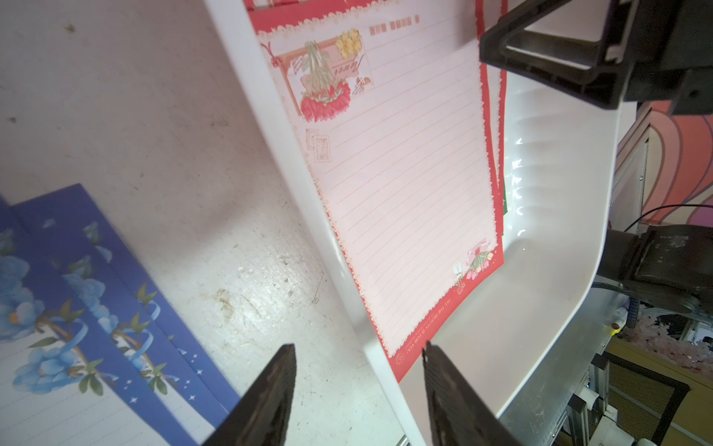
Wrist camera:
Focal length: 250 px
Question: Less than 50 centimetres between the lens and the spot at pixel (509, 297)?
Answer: yes

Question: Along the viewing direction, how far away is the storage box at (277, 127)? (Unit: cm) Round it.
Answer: 7 centimetres

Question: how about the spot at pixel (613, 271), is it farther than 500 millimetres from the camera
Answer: no

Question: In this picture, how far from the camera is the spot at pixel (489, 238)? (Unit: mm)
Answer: 252 millimetres

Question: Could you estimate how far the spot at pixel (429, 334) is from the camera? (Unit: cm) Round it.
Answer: 23 centimetres

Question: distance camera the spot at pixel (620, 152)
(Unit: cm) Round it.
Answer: 41 centimetres

